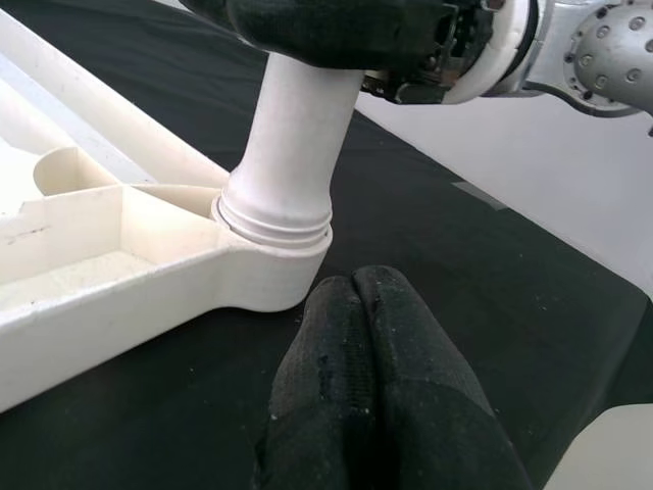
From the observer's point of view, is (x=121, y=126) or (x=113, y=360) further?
(x=121, y=126)

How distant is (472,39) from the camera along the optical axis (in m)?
0.168

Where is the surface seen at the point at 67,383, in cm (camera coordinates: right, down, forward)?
(-10.3, 5.4, 16.0)

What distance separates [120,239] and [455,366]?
0.193 metres

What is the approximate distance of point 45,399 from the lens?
0.153 metres

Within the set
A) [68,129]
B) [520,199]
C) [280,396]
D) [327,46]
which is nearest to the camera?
[280,396]

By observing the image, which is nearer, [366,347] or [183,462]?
[366,347]

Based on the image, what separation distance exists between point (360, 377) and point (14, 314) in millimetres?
124

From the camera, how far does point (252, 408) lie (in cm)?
18.1

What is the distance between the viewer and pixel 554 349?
30.1 cm

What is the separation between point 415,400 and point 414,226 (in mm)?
333

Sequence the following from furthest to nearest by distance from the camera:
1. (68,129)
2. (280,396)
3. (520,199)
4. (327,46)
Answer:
(520,199) → (68,129) → (327,46) → (280,396)

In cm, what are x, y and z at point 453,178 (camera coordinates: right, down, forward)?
(15.8, -8.6, 53.5)

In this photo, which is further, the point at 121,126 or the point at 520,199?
the point at 520,199

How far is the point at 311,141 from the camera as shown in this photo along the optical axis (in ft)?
0.597

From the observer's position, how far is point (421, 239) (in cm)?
36.8

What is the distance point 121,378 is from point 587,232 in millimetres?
470

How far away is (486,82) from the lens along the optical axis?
0.185 m

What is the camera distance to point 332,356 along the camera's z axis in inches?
2.62

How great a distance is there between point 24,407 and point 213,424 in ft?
0.221

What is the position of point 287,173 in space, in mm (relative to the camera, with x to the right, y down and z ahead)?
(-20, -33, 191)

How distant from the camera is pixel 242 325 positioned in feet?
0.702

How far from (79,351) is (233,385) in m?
0.064
